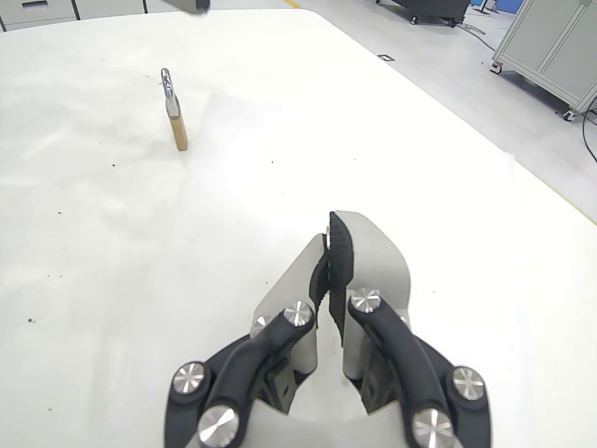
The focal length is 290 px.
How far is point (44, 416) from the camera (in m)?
0.134
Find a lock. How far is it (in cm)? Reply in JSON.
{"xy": [176, 120], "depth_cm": 24.9}
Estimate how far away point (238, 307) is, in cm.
18.7
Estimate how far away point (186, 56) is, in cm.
39.0
